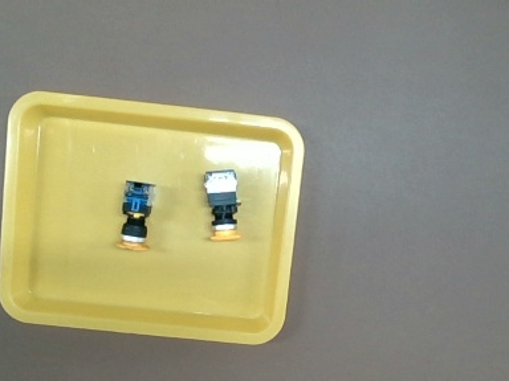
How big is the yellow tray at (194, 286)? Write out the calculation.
Physical size ≈ 33.0 cm
Opposite edges: (4, 203), (294, 233)
Size in pixels = √((294 − 4)² + (233 − 203)²) = 292 px
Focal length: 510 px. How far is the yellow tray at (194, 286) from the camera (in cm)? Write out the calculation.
Depth = focal length × physical size ÷ size in pixels = 510 × 33.0 ÷ 292 = 57.6 cm
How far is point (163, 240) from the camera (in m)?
0.61
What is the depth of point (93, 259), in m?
0.61
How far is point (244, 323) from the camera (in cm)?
61.4
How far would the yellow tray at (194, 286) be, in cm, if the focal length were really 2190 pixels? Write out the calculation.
Depth = focal length × physical size ÷ size in pixels = 2190 × 33.0 ÷ 292 = 247.5 cm
